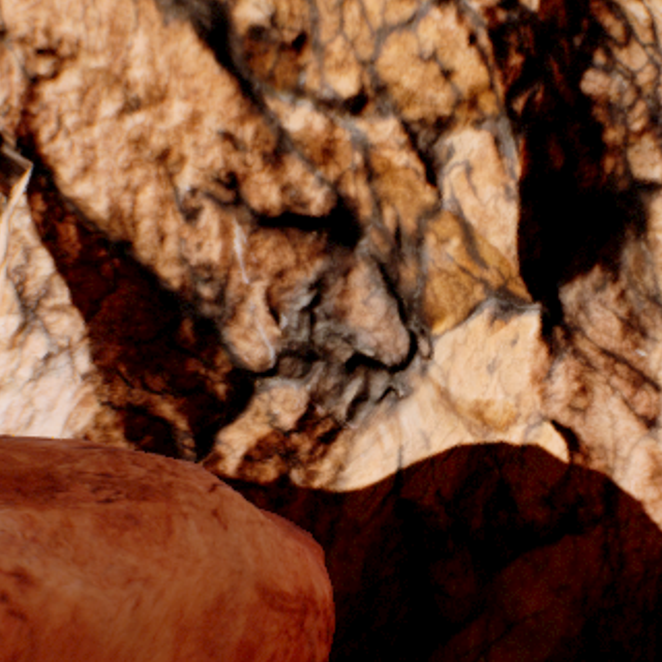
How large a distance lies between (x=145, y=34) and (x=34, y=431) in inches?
337

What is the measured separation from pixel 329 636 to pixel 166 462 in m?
2.79

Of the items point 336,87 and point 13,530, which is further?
point 336,87

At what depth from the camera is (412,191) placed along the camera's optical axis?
13.6 meters

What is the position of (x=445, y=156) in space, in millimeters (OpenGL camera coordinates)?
(2323, 3321, -13141)

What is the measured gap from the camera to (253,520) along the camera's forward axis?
6583 millimetres

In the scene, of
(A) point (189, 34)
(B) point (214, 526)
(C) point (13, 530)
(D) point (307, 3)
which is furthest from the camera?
(A) point (189, 34)

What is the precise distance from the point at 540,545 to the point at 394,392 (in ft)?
19.6

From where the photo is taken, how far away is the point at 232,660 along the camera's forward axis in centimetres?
540

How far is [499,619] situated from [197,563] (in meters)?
6.50

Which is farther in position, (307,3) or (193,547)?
(307,3)

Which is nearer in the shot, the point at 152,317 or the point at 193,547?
the point at 193,547

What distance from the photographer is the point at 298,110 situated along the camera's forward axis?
14.5 meters

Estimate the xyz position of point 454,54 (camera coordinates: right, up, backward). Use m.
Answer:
(2.37, 4.99, -12.64)

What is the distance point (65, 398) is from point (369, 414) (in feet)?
21.0

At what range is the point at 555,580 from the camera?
31.1 feet

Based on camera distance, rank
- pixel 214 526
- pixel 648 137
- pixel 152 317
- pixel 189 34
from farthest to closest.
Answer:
pixel 152 317
pixel 189 34
pixel 648 137
pixel 214 526

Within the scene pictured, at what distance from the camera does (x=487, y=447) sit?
482 inches

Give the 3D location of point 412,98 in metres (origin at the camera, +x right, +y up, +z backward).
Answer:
(1.69, 4.38, -13.28)

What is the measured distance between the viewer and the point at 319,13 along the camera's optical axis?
45.0 feet

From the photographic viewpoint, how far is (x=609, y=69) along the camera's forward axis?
1252cm

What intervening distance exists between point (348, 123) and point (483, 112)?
9.43ft

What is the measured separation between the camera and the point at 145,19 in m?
15.6
